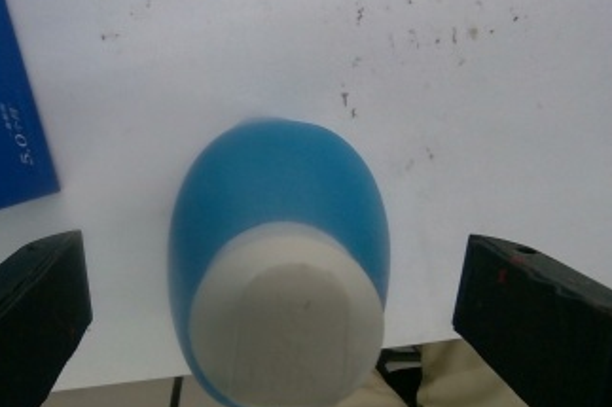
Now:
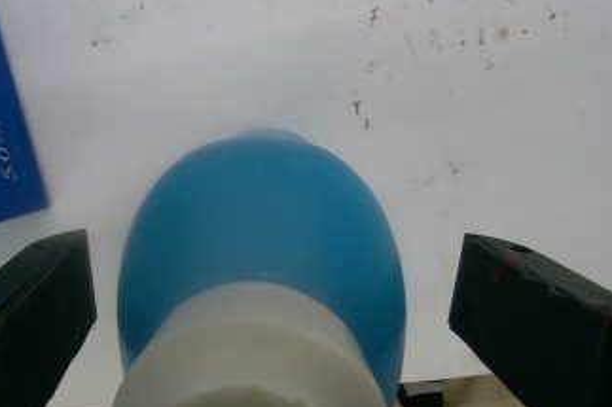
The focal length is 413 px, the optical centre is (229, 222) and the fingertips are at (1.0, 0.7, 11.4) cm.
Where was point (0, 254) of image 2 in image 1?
[13, 237]
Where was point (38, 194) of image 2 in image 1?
[51, 178]
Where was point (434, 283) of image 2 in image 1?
[413, 257]
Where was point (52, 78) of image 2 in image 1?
[63, 70]
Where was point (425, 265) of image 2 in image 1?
[406, 241]
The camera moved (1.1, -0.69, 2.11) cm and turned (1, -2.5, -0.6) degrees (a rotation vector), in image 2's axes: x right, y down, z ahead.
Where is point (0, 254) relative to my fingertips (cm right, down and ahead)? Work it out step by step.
In image 1: (13, 237)
Lens distortion: small
With the camera's turn undone = (13, 237) rotated by (-1, 2.5, 0.6) degrees = (35, 242)
Shift in x = 35 - 0 = 35 px
Pixels from centre = 35 - 229 = -194 px
Depth = (focal length * move right - pixels from centre * move ahead) / shift = (413 * 1.1 - (-194) * 2.11) / 35 = (454.3 - (-409.34)) / 35 = 863.64 / 35 = 24.7 cm
Right of the camera = (x - centre x) * depth / focal length = (0 - 229) * 24.7 / 413 = -13.7 cm
Down from the camera = (y - centre y) * depth / focal length = (254 - 222) * 24.7 / 413 = 1.9 cm
Offset = (right, down, depth) - fingertips = (-13.7, 1.9, 24.7) - (1.0, 0.7, 11.4) = (-14.7, 1.2, 13.3) cm
Would closing now pinch that exact spot? no
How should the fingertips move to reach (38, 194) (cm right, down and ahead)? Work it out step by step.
In image 1: (51, 178)
Lens distortion: small
With the camera's turn undone = (51, 178) rotated by (-1, 2.5, 0.6) degrees = (73, 184)
Shift in x = 73 - 38 = 35 px
Pixels from centre = 73 - 229 = -156 px
Depth = (focal length * move right - pixels from centre * move ahead) / shift = (413 * 1.1 - (-156) * 2.11) / 35 = (454.3 - (-329.16)) / 35 = 783.46 / 35 = 22.4 cm
Right of the camera = (x - centre x) * depth / focal length = (38 - 229) * 22.4 / 413 = -10.4 cm
Down from the camera = (y - centre y) * depth / focal length = (194 - 222) * 22.4 / 413 = -1.5 cm
Offset = (right, down, depth) - fingertips = (-10.4, -1.5, 22.4) - (1.0, 0.7, 11.4) = (-11.4, -2.2, 11.0) cm
Would closing now pinch that exact spot? no
